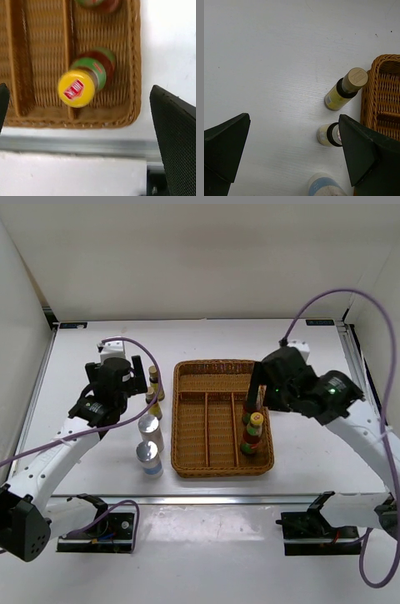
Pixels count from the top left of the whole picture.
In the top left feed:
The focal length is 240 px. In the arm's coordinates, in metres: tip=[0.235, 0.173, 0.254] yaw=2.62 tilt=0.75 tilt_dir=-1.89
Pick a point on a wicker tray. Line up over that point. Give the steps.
Wicker tray: at (133, 36)
Spot straight below the gripper: (104, 60)
Gap right in the image: about 0.033 m
Gap up in the image: about 0.026 m
Image right, in the arm's axes = (cos(yaw), sin(yaw)) = (cos(2.62), sin(2.62)) = (-0.867, 0.498)
Image up, in the arm's axes = (-sin(yaw), cos(yaw)) = (-0.498, -0.867)
Move = gap right * image right + gap up * image up = 0.033 * (-0.867, 0.498) + 0.026 * (-0.498, -0.867) = (-0.042, -0.006) m
New position = tip + move = (0.235, 0.173) + (-0.042, -0.006) = (0.193, 0.167) m
Length of the move = sqrt((-0.042)^2 + (-0.006)^2) = 0.042 m
Lined up before moving (within 0.02 m)? 0.042 >= 0.02, so no
